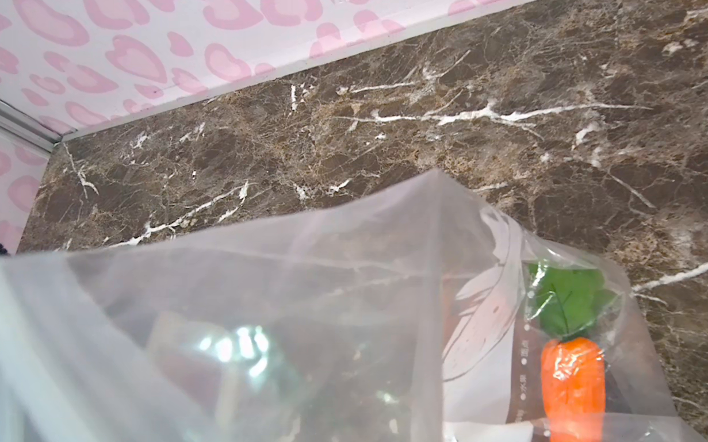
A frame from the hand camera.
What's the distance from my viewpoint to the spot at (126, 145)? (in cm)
66.9 centimeters
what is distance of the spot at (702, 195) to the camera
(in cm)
26.5 centimeters
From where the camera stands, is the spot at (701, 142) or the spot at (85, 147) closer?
the spot at (701, 142)
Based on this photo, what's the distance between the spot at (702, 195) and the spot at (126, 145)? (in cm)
73.1 centimeters
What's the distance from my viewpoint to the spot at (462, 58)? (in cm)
43.2 centimeters
